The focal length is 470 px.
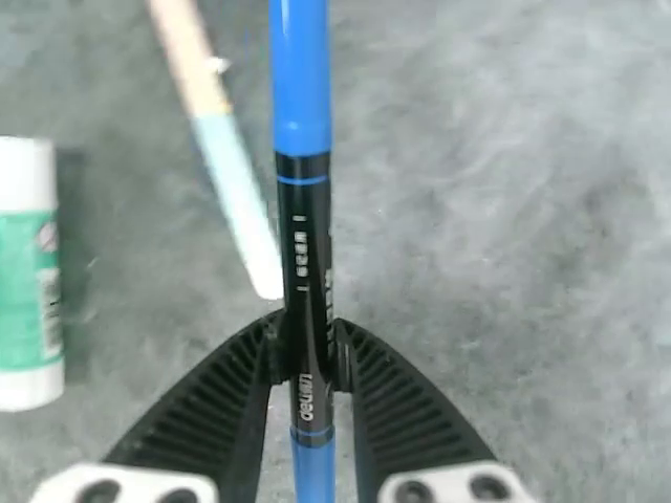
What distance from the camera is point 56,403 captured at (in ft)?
0.53

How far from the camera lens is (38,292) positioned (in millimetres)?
143

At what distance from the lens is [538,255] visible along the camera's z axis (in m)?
0.18

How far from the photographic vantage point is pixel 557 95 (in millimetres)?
173

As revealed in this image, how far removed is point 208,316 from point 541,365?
12.5cm

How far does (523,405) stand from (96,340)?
0.16 m

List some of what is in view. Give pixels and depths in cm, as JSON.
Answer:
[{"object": "blue pen", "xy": [301, 157], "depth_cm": 10.1}]

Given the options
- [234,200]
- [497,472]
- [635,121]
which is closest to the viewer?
[497,472]

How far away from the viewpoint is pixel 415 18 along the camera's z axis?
16.4 centimetres

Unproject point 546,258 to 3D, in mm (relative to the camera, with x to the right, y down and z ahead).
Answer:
(75, 2, 177)

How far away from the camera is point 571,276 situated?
17.9cm

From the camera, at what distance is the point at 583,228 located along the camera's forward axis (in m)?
0.18

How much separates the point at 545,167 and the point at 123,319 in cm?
15.9

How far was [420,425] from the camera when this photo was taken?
0.09 m

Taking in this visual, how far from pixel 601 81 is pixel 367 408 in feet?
0.50

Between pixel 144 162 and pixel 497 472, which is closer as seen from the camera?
pixel 497 472

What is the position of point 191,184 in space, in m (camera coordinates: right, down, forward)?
(-0.052, -0.023, 0.160)
